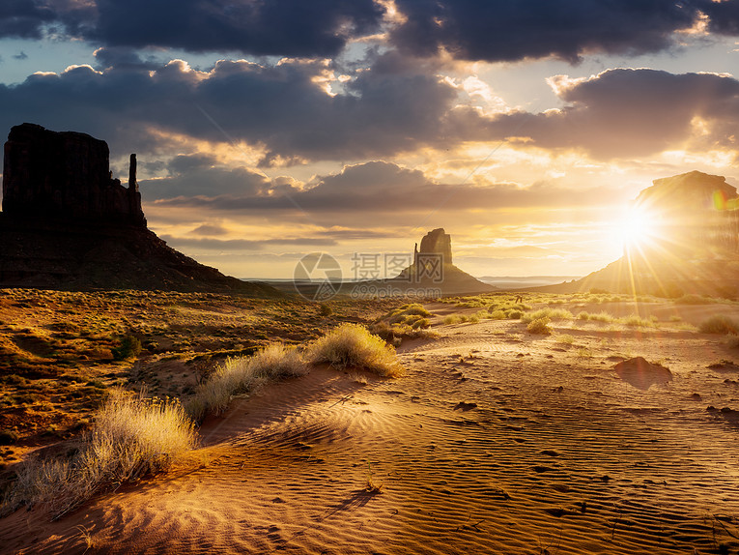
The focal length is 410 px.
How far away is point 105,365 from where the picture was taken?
20.8 meters

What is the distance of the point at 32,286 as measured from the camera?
5190cm

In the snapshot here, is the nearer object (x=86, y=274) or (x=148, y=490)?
(x=148, y=490)

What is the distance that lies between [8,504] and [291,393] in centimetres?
642

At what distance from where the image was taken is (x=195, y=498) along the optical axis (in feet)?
17.6

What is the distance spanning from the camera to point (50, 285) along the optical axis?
174 ft

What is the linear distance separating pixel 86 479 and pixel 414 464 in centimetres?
473

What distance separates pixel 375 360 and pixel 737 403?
9.50m

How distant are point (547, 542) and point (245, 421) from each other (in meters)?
7.36

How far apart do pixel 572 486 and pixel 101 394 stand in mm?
16392

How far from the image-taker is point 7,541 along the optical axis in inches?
183

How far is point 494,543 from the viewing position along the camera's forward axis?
4246mm

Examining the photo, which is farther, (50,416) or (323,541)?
(50,416)

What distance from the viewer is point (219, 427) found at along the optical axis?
9554mm

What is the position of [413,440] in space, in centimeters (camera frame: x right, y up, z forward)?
(85, -314, 783)

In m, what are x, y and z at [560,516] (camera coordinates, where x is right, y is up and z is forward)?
(2.25, -2.81, 4.79)

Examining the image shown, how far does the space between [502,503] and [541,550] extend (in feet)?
3.52

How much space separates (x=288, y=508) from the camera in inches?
201

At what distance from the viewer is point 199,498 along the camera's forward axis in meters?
5.38

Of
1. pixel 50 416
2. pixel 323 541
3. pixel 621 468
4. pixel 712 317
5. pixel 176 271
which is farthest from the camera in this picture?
pixel 176 271

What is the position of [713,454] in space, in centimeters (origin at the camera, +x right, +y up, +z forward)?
(567, -293, 673)

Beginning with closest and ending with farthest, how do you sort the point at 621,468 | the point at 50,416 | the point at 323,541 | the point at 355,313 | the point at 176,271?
the point at 323,541
the point at 621,468
the point at 50,416
the point at 355,313
the point at 176,271

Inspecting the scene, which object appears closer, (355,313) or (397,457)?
(397,457)
